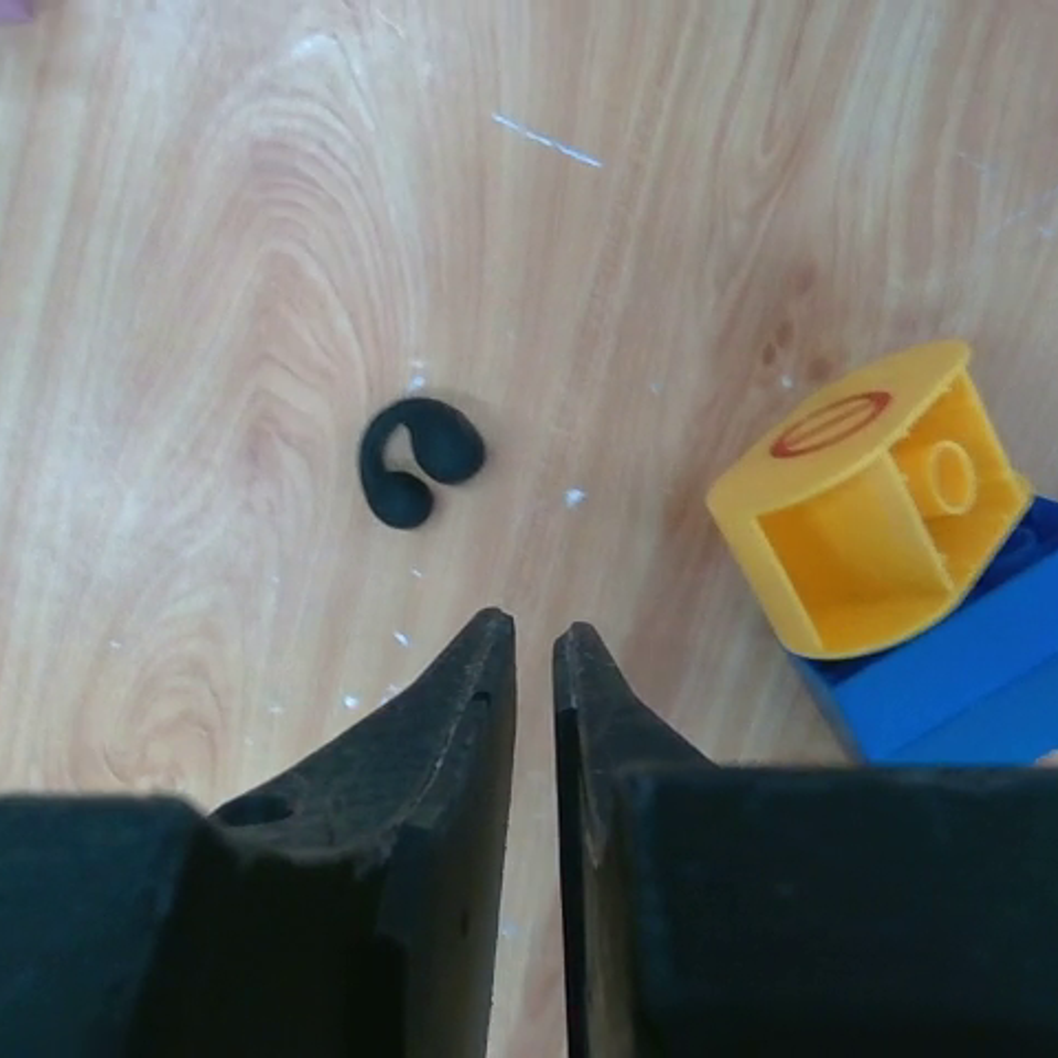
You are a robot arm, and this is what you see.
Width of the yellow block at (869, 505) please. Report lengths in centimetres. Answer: My estimate is 5.3 cm.
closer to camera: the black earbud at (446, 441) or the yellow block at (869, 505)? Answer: Looks like the yellow block.
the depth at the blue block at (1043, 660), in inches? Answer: Approximately 7.3 in.
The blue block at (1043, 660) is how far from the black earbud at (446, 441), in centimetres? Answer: It's about 12.6 cm.
